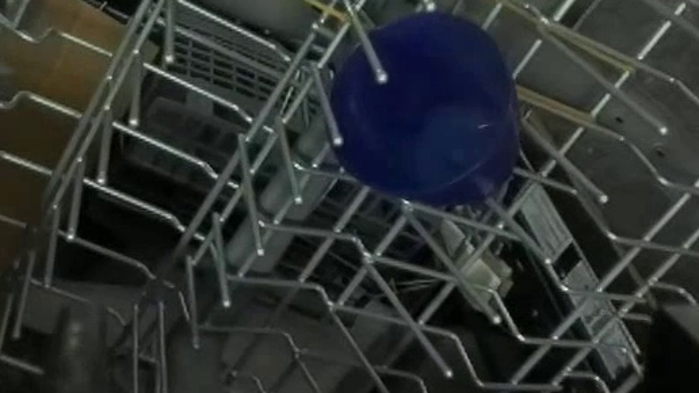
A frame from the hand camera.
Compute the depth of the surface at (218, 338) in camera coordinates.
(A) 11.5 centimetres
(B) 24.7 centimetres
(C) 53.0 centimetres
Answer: (C)
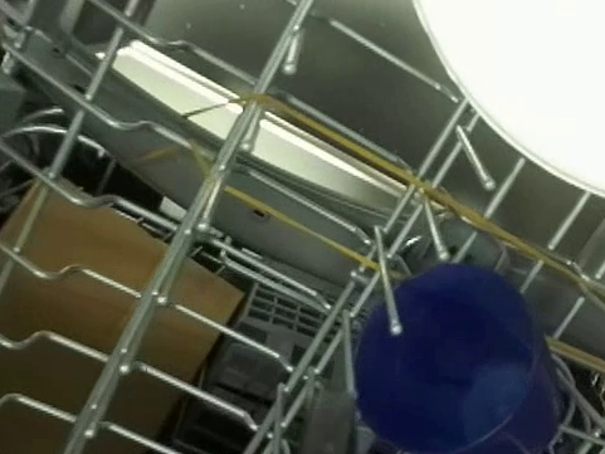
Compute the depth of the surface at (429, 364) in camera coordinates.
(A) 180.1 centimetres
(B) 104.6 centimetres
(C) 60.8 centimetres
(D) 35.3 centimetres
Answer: (D)
